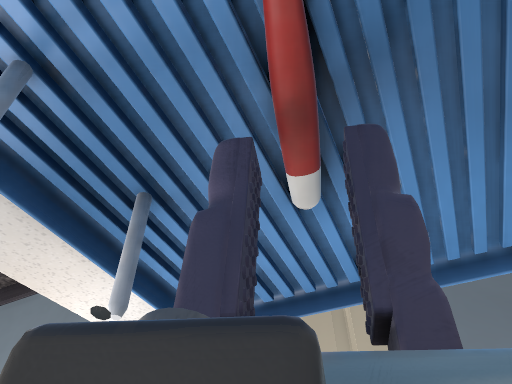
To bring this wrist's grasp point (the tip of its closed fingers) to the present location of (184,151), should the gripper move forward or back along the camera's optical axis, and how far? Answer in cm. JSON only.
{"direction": "forward", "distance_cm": 4.3}

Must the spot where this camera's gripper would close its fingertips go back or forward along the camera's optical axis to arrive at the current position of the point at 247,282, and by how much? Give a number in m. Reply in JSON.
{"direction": "back", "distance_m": 0.031}

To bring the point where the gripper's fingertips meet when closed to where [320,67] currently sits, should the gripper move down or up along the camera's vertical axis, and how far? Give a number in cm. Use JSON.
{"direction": "up", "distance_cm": 3.3}

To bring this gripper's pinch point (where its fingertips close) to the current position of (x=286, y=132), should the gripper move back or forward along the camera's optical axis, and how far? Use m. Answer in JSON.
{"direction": "forward", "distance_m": 0.023}

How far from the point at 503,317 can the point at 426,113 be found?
0.972 m

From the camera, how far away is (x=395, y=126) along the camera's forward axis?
15.3 centimetres

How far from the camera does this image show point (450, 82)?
0.146 m

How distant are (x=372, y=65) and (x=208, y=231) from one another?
0.280 ft

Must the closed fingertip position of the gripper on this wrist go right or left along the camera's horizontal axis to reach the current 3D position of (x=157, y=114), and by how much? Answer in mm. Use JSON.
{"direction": "left", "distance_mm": 38}

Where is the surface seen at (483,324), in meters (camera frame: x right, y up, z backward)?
(0.531, -0.309, -0.925)

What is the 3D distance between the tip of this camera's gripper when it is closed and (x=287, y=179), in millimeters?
47

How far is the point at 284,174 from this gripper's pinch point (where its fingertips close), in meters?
0.061

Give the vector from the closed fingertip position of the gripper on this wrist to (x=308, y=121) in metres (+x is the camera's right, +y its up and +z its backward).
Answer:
(0.017, 0.014, -0.020)

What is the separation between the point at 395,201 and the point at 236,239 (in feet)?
0.118

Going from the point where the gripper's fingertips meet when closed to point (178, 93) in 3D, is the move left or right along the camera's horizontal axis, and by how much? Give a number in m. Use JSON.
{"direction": "left", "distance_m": 0.029}

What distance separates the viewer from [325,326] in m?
1.105

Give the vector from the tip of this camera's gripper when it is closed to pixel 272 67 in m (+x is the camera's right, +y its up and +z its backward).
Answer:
(0.004, 0.028, -0.006)

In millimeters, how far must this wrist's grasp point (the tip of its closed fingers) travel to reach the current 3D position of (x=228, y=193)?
24

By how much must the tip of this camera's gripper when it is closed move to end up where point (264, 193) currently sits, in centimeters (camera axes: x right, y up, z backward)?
(0.3, -1.1, -6.9)

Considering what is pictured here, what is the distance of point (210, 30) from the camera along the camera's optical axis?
0.130 metres
